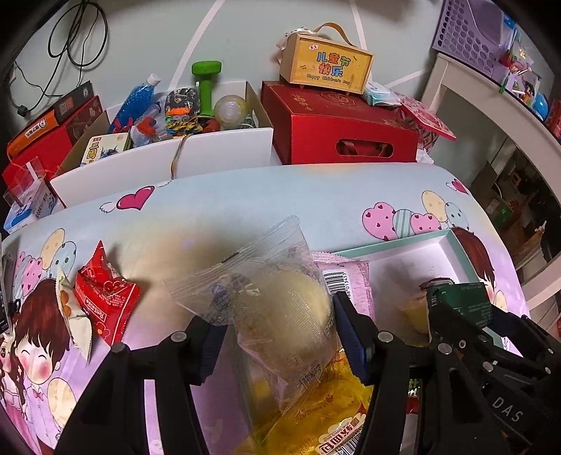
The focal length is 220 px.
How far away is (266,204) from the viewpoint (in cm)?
25.5

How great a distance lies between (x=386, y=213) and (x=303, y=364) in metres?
0.24

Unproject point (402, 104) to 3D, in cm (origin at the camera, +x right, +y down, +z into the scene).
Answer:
(32.4, -36.0, 41.4)

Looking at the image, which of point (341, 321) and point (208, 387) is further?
point (208, 387)

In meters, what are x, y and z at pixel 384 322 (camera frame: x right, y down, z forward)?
(0.103, 0.080, 0.183)

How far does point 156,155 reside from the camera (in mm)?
258

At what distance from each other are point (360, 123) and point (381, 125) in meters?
0.06

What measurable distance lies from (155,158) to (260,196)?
0.562ft

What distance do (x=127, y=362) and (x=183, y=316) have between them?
123 millimetres

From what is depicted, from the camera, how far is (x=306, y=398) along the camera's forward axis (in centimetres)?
11.2

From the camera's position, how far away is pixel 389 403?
0.04 meters

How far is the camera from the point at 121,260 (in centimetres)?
18.9

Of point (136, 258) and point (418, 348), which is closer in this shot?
point (418, 348)

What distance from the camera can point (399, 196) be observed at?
0.960 feet

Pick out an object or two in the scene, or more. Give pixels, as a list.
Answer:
- clear-wrapped yellow bun (280, 308)

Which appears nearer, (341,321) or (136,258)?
(341,321)

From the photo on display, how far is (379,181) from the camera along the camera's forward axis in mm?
309

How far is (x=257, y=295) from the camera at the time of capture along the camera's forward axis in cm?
10.2
